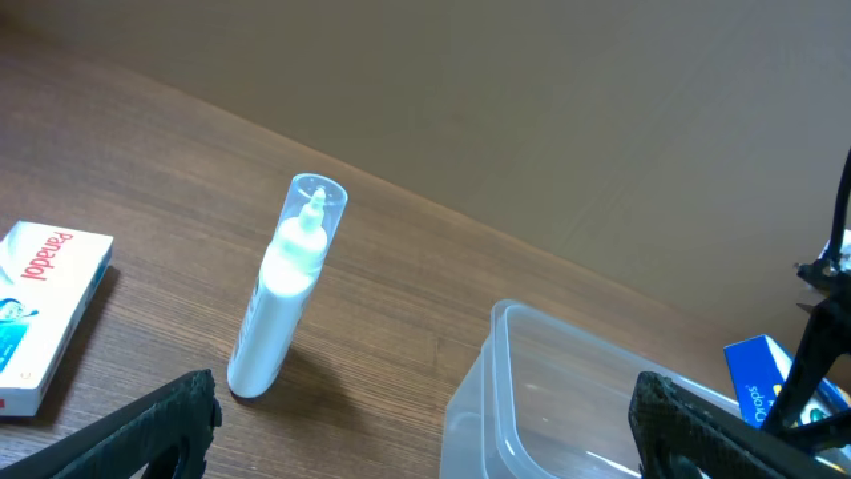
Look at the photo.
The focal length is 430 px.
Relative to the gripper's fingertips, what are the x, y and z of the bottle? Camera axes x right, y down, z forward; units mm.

(-57, -52, 126)

